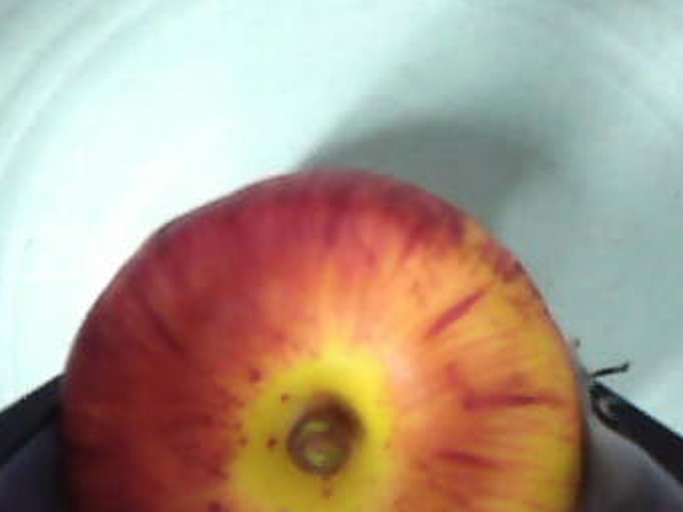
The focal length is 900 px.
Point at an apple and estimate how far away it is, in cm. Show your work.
Position in the image: (324, 394)
Endpoints: (65, 444), (581, 420)
Size in pixels = sqrt((581 - 65)^2 + (444 - 420)^2) = 517 px
Real size: about 6.2 cm
Depth = focal length * real size / size in pixels = 900 * 6.2 / 517 = 10.8 cm
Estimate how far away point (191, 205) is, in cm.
16.9
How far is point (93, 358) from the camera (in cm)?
10.8
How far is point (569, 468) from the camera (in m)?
0.109
